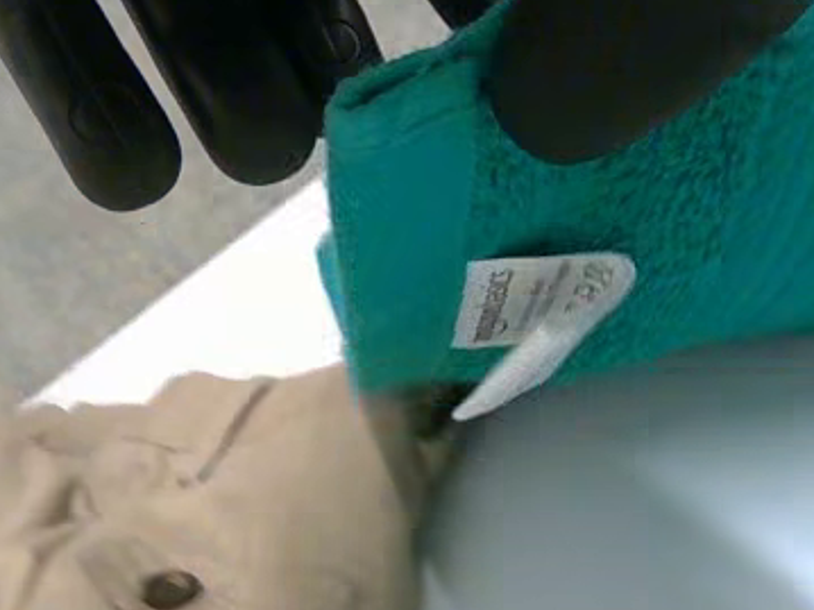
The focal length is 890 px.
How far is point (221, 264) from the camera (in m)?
0.624
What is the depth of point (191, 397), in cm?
37.0
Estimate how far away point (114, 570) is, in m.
0.241
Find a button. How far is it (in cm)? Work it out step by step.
Position in the image: (168, 592)
Edges: (143, 590), (202, 590)
Apparent size = 202 - 143 = 59 px
Real size ≈ 1.6 cm
Depth = focal length · real size / apparent size = 890 · 1.6 / 59 = 24.1 cm
